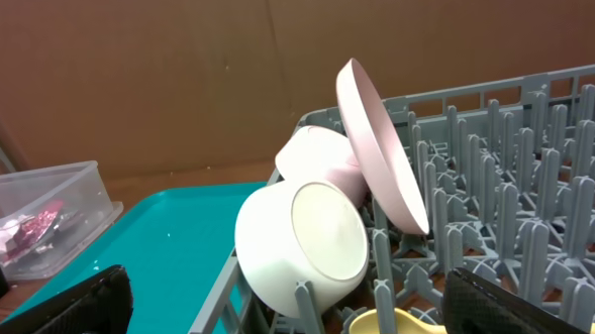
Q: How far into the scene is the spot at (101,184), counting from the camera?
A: 56.3 centimeters.
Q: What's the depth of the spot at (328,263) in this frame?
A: 24.1 centimeters.
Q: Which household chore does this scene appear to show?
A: Loading a dish rack
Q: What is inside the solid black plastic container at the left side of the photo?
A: The container at the left is clear rather than black, and it has something pink in it.
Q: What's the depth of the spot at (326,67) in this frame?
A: 55.9 centimeters.
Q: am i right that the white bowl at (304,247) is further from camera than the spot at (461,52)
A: No.
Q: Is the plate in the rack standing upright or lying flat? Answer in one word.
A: Upright
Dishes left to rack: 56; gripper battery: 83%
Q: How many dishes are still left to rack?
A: There are 56 dishes left to rack.
